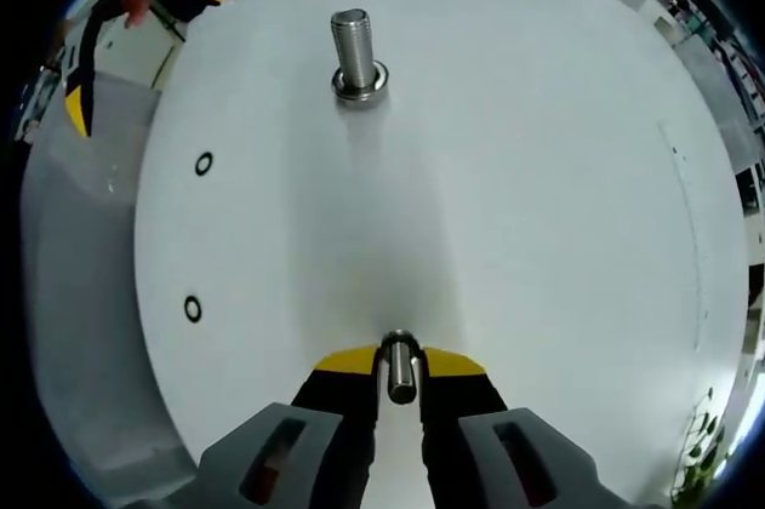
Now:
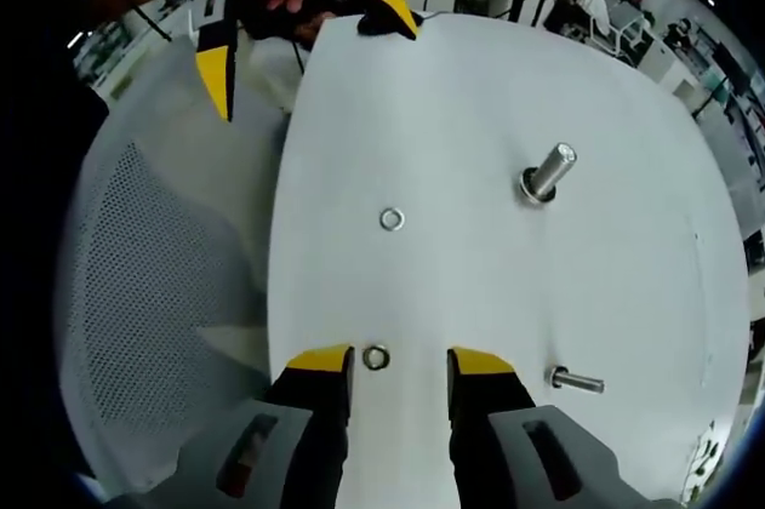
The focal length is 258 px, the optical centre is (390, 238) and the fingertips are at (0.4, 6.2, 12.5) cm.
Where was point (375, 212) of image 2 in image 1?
[195, 161]
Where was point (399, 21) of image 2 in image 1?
out of view
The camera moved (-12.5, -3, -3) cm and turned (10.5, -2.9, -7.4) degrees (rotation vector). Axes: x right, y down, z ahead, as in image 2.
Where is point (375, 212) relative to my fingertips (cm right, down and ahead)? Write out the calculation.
In image 1: (195, 161)
Lens distortion: too large to triangulate
Estimated depth ≈ 20.1 cm
Right of the camera = (x - centre x) · depth / focal length = (375 - 390) · 20.1 / 258 = -1.2 cm
Down from the camera = (y - centre y) · depth / focal length = (212 - 238) · 20.1 / 258 = -2.0 cm
From the fingertips = (right, down, depth) - fingertips = (-1.2, -2.0, 20.1) - (0.4, 6.2, 12.5) = (-1.6, -8.2, 7.6) cm
Between the fingers? no
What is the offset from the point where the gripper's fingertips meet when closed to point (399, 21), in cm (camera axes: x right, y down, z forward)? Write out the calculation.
In image 1: out of view, so can't triangulate
Estimated depth ≈ 13.8 cm
Right of the camera ≈ 0.7 cm
Down from the camera ≈ -15.8 cm
From the fingertips = (right, down, depth) - fingertips = (0.7, -15.8, 13.8) - (0.4, 6.2, 12.5) = (0.3, -22.0, 1.3) cm
Between the fingers? no
